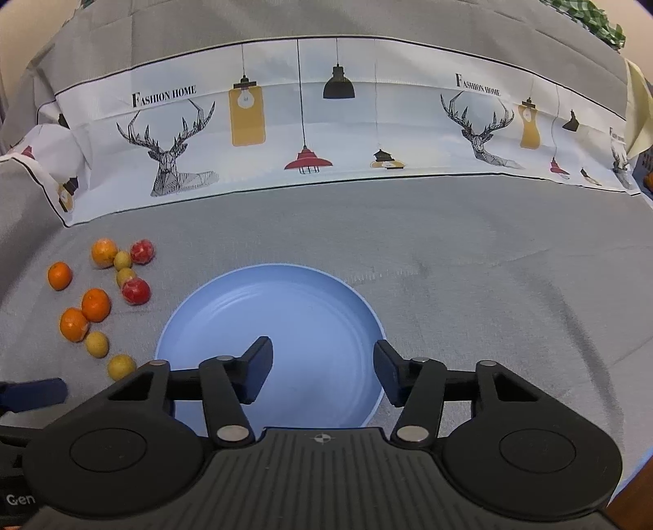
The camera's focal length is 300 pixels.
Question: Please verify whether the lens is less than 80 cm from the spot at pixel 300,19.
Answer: yes

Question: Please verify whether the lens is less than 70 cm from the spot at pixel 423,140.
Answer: yes

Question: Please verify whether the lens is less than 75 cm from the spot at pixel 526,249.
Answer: yes

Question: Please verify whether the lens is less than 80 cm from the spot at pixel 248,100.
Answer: yes

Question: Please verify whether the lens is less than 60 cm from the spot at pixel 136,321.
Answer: yes

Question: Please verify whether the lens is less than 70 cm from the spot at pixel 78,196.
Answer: yes

